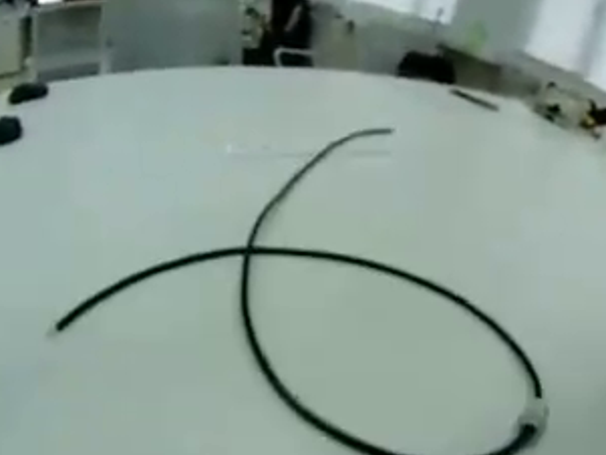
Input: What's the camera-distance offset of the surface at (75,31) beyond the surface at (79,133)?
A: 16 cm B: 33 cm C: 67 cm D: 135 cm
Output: D
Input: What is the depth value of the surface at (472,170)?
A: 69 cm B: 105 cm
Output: A
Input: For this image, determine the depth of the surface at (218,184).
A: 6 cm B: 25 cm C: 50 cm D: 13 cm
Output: C
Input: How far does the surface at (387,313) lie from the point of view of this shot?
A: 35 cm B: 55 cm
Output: A
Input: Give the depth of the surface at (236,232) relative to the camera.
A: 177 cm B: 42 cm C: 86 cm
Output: B
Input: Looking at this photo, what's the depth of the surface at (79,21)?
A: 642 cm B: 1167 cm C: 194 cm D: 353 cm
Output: C
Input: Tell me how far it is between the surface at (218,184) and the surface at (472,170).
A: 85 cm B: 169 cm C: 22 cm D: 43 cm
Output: D
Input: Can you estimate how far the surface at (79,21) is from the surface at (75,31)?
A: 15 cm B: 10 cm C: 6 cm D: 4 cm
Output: C
